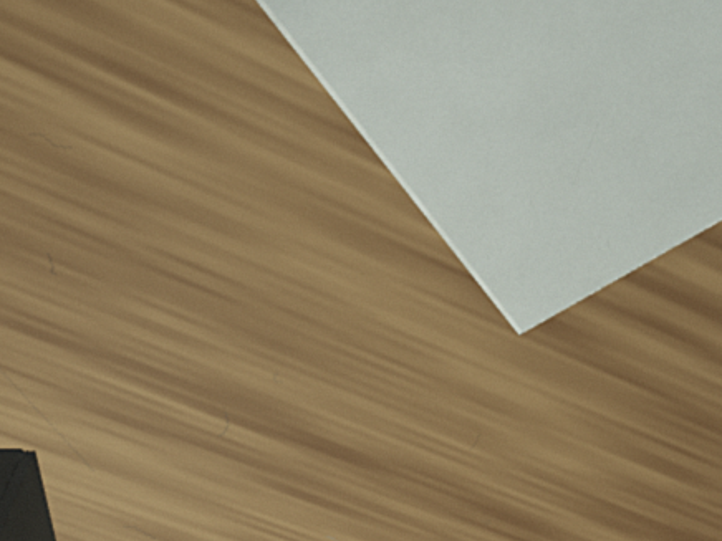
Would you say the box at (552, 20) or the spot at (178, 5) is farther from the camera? The spot at (178, 5).
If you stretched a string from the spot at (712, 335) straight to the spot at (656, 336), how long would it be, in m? 0.011 m.
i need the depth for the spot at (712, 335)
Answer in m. 0.165 m.
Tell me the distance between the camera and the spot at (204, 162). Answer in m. 0.144 m.
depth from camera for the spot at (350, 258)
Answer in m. 0.155 m.
